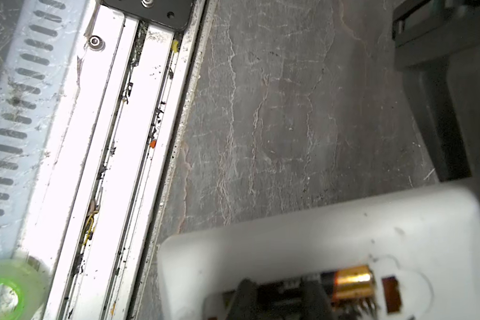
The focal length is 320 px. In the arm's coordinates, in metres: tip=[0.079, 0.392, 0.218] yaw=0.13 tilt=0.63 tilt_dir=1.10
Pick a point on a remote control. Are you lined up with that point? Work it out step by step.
Remote control: at (338, 222)
Spot straight below the gripper: (277, 295)
Offset right in the image ≈ 0.018 m
Offset up in the image ≈ 0.020 m
Image right, in the arm's axes = (cos(yaw), sin(yaw)) = (cos(0.13), sin(0.13)) = (0.992, 0.130)
Image up, in the arm's axes = (-sin(yaw), cos(yaw)) = (-0.130, 0.992)
Move = offset right × image right + offset up × image up = 0.018 × (0.992, 0.130) + 0.020 × (-0.130, 0.992) = (0.015, 0.022) m
New position = tip + move = (0.079, 0.392) + (0.015, 0.022) = (0.094, 0.414) m
Distance to move = √(0.015² + 0.022²) = 0.027 m
Lined up (within 0.02 m)? 0.027 ≥ 0.02, so no
